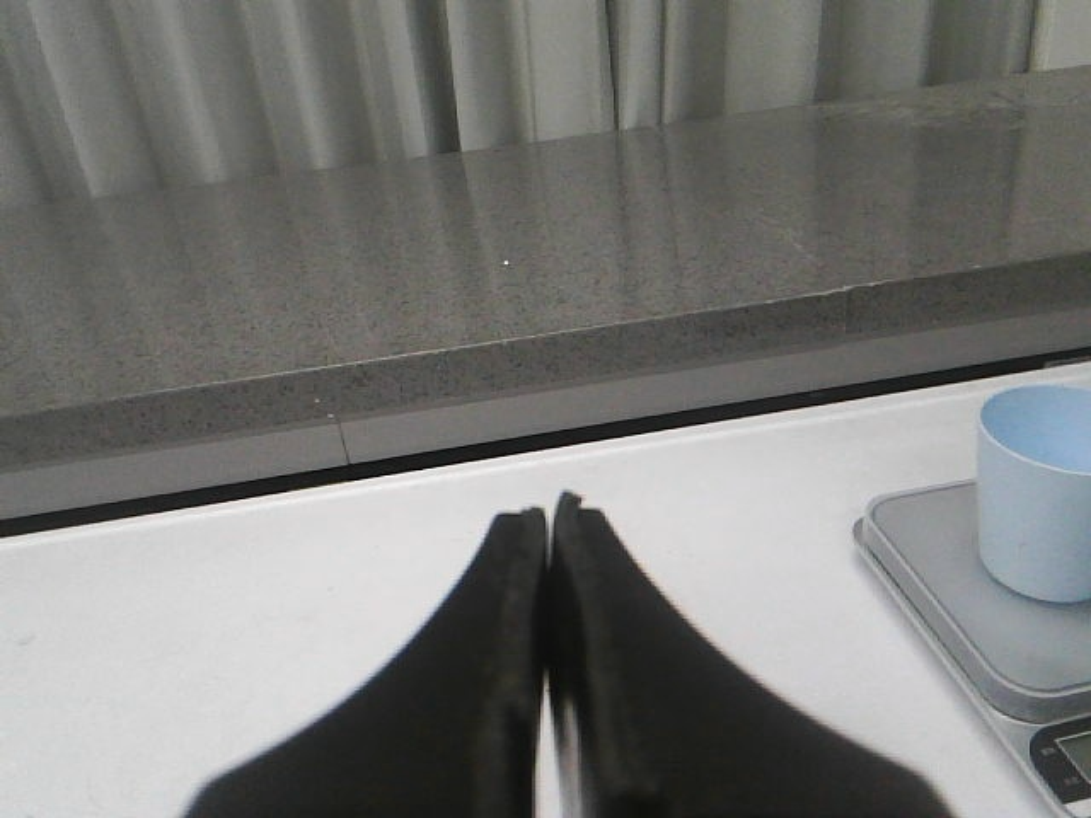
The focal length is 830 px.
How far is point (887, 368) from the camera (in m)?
0.638
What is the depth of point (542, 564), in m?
0.109
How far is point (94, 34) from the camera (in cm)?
104.3
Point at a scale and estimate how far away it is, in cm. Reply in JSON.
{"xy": [1016, 651], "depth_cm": 37.7}
